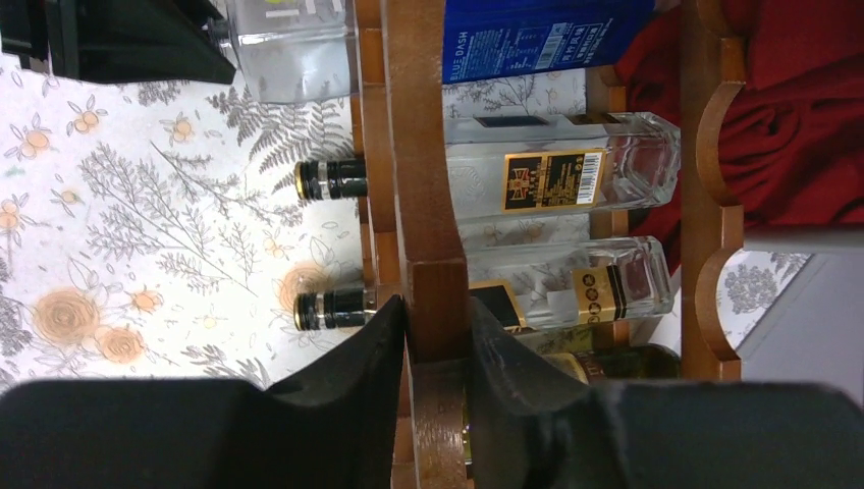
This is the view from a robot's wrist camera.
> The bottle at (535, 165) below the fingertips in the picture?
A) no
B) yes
A)
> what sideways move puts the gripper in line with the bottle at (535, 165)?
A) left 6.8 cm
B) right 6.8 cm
B)
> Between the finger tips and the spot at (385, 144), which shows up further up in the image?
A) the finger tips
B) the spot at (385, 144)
B)
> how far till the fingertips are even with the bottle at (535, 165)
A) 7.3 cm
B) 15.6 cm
B)
